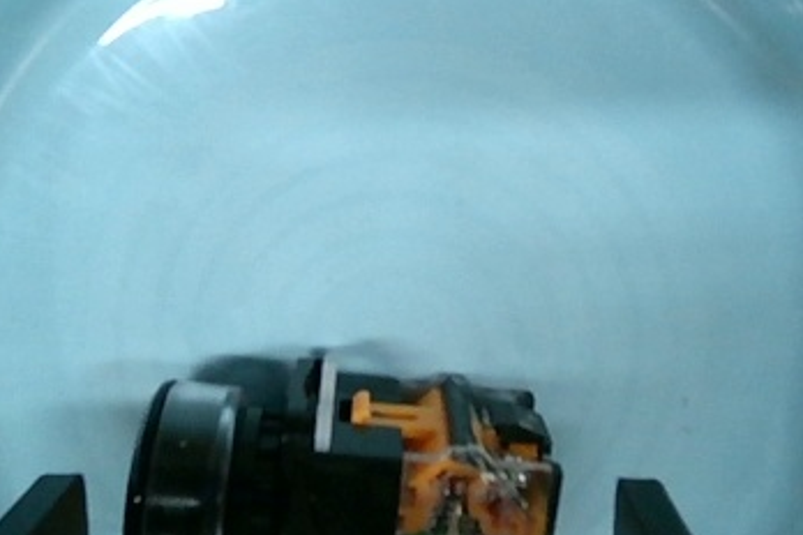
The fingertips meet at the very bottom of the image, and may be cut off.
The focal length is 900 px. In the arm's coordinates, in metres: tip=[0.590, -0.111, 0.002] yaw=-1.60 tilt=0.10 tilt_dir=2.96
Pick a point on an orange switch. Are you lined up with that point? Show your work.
Orange switch: pixel (354, 515)
Where the gripper would land: (350, 527)
Gap right in the picture: about 0.004 m
Gap up in the picture: about 0.016 m
Picture right, in the arm's axes = (cos(yaw), sin(yaw)) = (cos(-1.60), sin(-1.60)) = (-0.029, -1.000)
Picture up, in the arm's axes = (-sin(yaw), cos(yaw)) = (1.000, -0.029)
Move = gap right * picture right + gap up * picture up = 0.004 * (-0.029, -1.000) + 0.016 * (1.000, -0.029) = (0.016, -0.004) m
Target = tip + move = (0.590, -0.111) + (0.016, -0.004) = (0.606, -0.115) m
Length of the move = sqrt(0.016^2 + (-0.004)^2) = 0.016 m
Lined up (within 0.02 m)? 0.016 < 0.02, so yes
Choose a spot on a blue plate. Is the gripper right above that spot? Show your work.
Blue plate: pixel (423, 42)
Where the gripper would land: (350, 527)
Gap right in the picture: about 0.015 m
Gap up in the picture: about 0.087 m
Picture right, in the arm's axes = (cos(yaw), sin(yaw)) = (cos(-1.60), sin(-1.60)) = (-0.029, -1.000)
Picture up, in the arm's axes = (-sin(yaw), cos(yaw)) = (1.000, -0.029)
Move = gap right * picture right + gap up * picture up = 0.015 * (-0.029, -1.000) + 0.087 * (1.000, -0.029) = (0.087, -0.018) m
Target = tip + move = (0.590, -0.111) + (0.087, -0.018) = (0.677, -0.129) m
Length of the move = sqrt(0.087^2 + (-0.018)^2) = 0.089 m
Lined up (within 0.02 m)? 0.089 >= 0.02, so no
